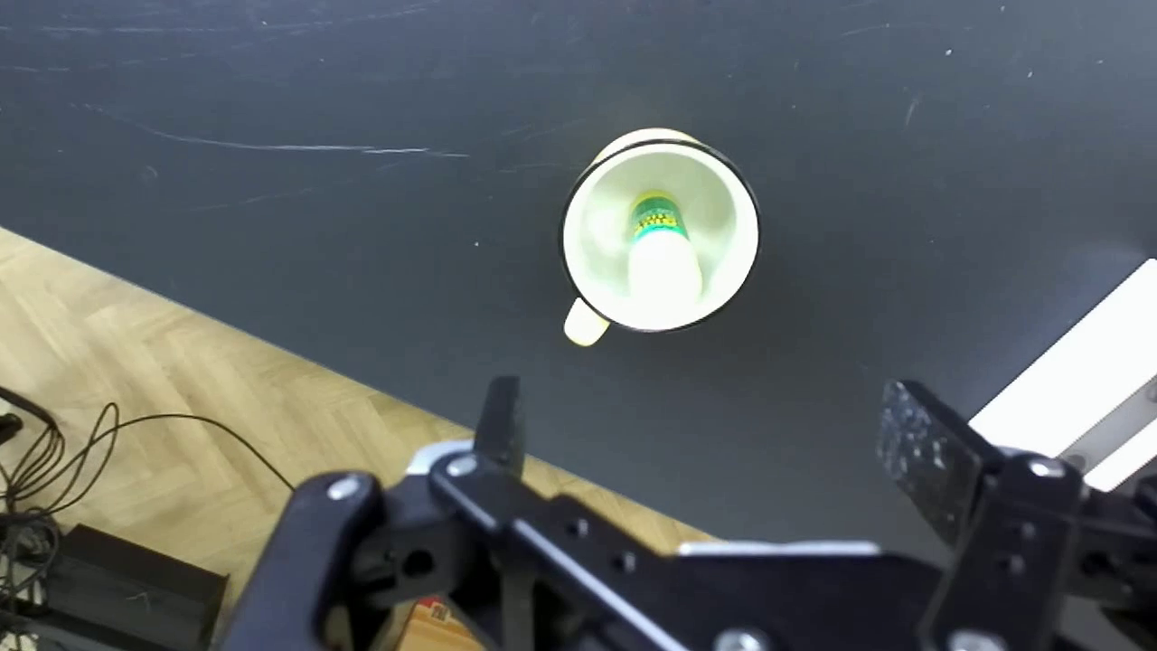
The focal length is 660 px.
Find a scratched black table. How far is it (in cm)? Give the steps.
Pixel: (272, 208)
Edge pixels: (126, 279), (1123, 279)
Apparent span = 1123 − 126 = 997 px
Physical span ≈ 62.5 cm
Distance = focal length × physical span / apparent span = 660 × 62.5 / 997 = 41.4 cm
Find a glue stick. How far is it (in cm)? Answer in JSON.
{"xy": [663, 246], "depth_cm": 30.3}
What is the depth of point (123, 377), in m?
1.335
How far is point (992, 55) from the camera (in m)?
0.354
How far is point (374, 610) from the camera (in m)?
0.105
